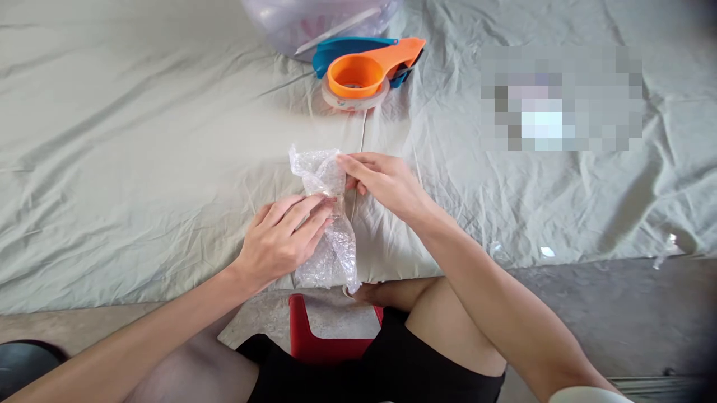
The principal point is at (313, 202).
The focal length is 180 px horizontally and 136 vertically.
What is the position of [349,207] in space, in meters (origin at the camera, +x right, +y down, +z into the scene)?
(0.055, 0.010, 0.273)

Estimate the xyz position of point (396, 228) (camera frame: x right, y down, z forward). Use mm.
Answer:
(127, 52, 272)

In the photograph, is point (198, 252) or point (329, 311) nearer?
point (198, 252)

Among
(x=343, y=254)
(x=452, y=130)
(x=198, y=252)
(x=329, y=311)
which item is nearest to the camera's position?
(x=343, y=254)

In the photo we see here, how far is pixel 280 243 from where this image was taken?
16.8 cm

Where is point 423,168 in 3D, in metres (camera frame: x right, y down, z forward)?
(0.177, -0.072, 0.285)

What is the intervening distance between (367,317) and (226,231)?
0.809m

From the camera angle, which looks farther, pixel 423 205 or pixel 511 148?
pixel 511 148

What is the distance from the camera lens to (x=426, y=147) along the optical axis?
28.9 cm

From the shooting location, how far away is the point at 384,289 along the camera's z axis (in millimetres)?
475

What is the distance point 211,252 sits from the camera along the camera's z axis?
0.261 meters

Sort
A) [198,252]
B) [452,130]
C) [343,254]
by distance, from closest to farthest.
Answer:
1. [343,254]
2. [198,252]
3. [452,130]

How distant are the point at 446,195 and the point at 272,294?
774 mm

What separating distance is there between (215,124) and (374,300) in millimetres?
681

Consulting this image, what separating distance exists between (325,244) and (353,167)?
126 millimetres

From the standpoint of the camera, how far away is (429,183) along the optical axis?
0.923ft

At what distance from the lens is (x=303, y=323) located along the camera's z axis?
553 mm

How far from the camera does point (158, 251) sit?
259 millimetres

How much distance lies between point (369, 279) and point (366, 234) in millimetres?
88

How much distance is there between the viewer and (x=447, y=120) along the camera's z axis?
0.295 meters

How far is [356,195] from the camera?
275 millimetres

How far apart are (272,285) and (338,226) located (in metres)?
0.149
